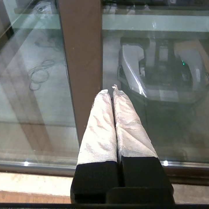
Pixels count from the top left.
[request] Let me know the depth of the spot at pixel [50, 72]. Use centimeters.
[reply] 56.3 cm
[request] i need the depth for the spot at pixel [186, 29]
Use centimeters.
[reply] 46.8 cm
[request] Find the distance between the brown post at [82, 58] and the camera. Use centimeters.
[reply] 46.6 cm
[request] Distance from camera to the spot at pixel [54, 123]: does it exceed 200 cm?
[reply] no
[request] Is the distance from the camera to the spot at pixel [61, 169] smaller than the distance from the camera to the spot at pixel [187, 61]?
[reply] no
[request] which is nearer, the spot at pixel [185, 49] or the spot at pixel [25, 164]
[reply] the spot at pixel [185, 49]
